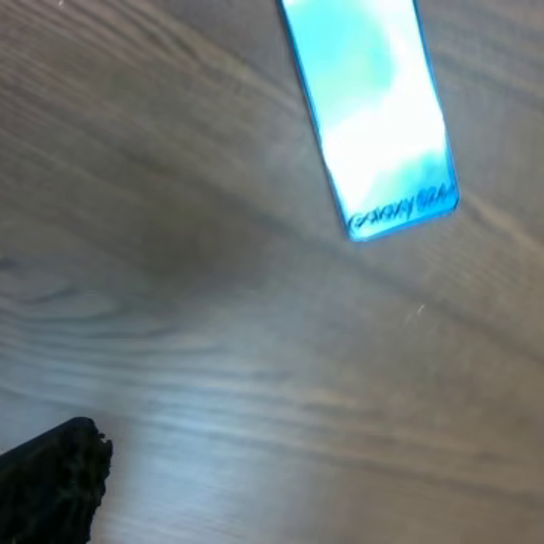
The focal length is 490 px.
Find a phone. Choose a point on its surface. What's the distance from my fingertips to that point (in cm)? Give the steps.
Where the fingertips would meet: pixel (337, 447), depth ≈ 9.5 cm
Phone: pixel (357, 37), depth ≈ 27.9 cm
Forward = object depth - fingertip depth = 27.9 - 9.5 = 18.4 cm
Right of the fingertips ≈ 0.9 cm
Down from the fingertips ≈ -16.8 cm
Straight-line distance = √(forward² + right² + down²) = √(18.4² + 0.9² + (-16.8)²) = 24.9 cm
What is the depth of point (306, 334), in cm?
32.8
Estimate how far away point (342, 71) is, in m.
0.282
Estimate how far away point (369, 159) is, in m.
0.298
